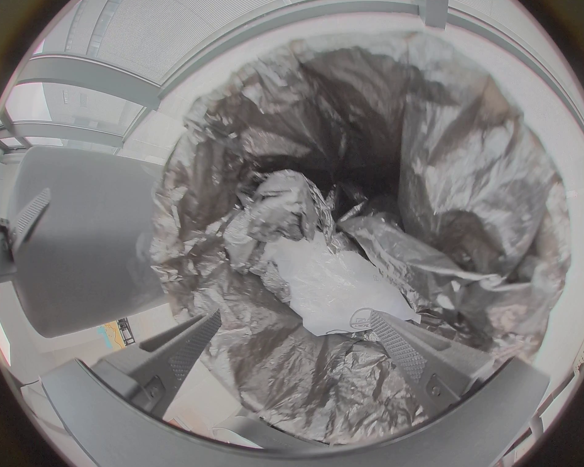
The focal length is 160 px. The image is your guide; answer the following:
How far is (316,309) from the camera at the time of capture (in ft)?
0.418

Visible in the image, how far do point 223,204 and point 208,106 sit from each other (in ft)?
0.230

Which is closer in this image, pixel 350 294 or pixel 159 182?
pixel 159 182

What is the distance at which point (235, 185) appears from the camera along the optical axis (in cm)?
11.9

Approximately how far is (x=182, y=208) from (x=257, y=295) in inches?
3.69

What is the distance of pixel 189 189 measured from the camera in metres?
0.098

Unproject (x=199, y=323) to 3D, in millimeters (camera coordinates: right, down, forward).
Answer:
(-48, 46, 68)

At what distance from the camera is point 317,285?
0.124m

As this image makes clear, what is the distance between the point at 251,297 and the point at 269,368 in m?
0.060

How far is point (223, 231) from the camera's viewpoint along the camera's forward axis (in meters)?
0.114

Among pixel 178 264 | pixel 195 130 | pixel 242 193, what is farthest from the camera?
pixel 242 193

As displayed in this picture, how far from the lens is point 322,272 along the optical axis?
12.2 centimetres

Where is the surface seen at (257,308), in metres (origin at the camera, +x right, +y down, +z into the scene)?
(-0.029, 0.064, 0.127)

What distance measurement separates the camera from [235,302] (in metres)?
0.119

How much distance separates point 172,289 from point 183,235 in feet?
0.146

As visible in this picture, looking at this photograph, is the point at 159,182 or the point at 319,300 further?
the point at 319,300

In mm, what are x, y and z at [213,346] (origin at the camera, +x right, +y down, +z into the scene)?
(-59, 84, 95)

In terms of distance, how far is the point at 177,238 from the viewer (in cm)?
9.6

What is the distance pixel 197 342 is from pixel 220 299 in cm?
5.4

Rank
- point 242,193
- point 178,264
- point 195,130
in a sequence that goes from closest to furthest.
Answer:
point 195,130, point 178,264, point 242,193

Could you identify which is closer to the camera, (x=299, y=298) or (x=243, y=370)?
(x=243, y=370)

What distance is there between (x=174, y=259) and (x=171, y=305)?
0.038 m

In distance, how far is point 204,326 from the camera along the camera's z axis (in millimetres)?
70
